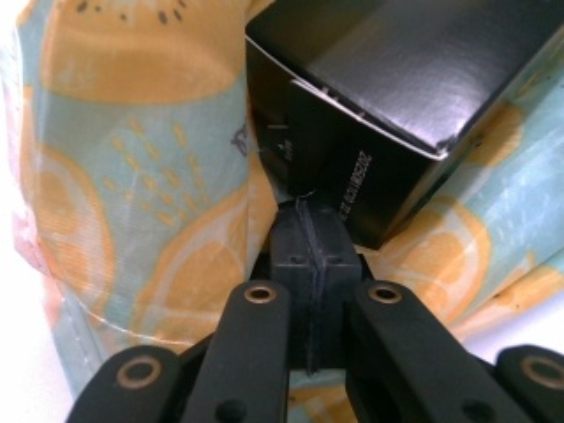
Out of pixel (136, 170) and pixel (14, 298), which is closer in? Pixel (136, 170)
Which of these is closer to the viewer: pixel (385, 302) or the long black cardboard box at (406, 80)? Pixel (385, 302)
how far away is the long black cardboard box at (406, 80) from pixel (378, 288) 5.1 centimeters
